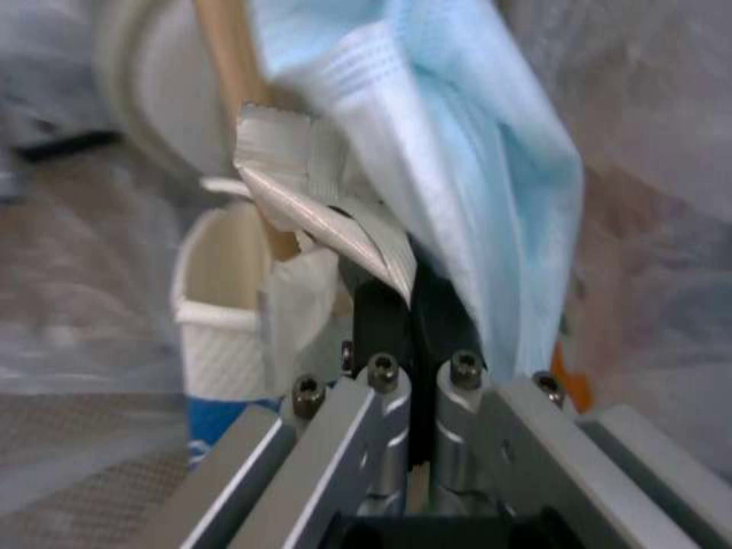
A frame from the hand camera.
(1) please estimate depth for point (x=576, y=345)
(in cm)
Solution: 38.7 centimetres
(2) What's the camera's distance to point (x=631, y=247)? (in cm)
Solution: 40.3 centimetres
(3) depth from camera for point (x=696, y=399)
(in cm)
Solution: 35.3 centimetres
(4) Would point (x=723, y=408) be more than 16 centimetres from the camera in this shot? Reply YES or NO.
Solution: YES
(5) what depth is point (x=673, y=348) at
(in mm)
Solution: 368 millimetres
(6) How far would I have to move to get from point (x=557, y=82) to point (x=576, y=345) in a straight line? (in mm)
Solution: 258 millimetres
